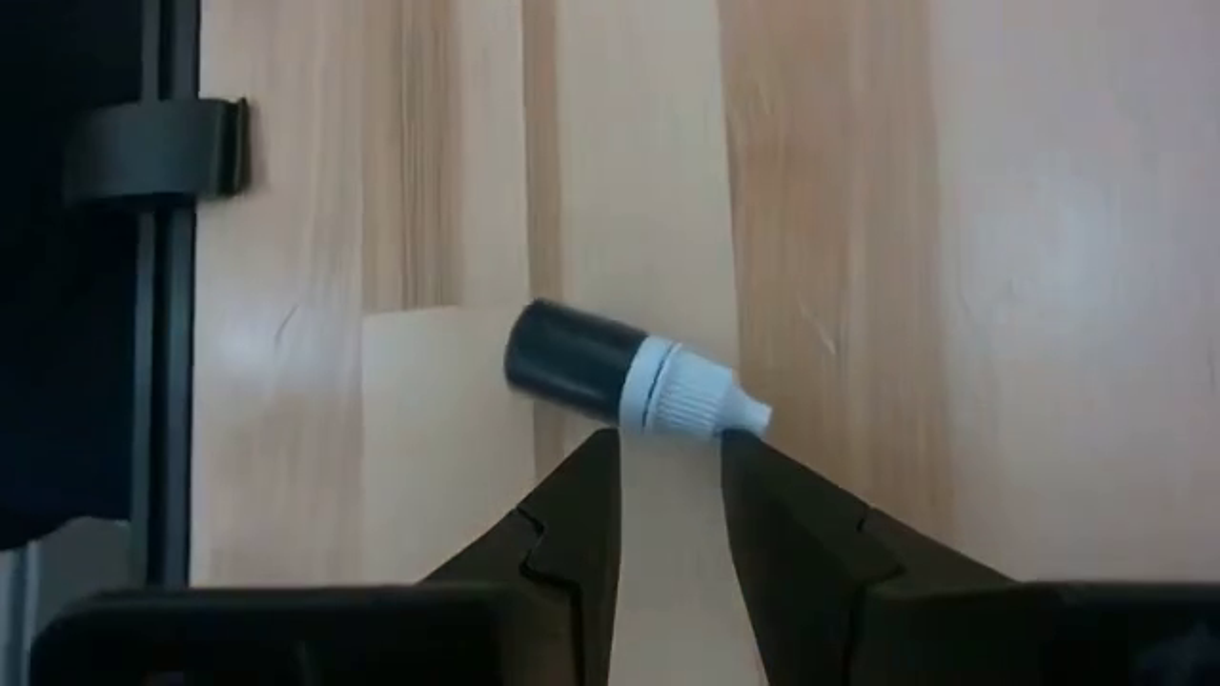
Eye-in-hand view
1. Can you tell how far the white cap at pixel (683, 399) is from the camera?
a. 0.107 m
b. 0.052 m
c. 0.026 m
a
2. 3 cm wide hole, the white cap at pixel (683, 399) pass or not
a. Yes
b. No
a
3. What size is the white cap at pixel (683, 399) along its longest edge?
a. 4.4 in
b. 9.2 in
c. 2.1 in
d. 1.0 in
d
